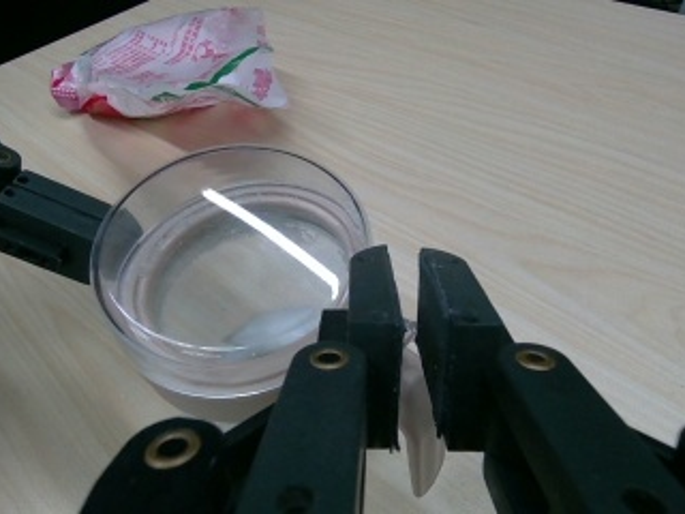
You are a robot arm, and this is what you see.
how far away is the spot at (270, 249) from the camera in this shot 6.3 in
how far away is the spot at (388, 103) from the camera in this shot 14.1 in
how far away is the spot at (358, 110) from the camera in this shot 14.0 in
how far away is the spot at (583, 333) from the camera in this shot 8.7 in
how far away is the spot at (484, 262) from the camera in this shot 9.9 in
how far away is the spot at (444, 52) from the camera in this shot 15.8 in
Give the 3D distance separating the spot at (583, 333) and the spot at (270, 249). 6.2 in
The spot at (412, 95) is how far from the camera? 14.3 in
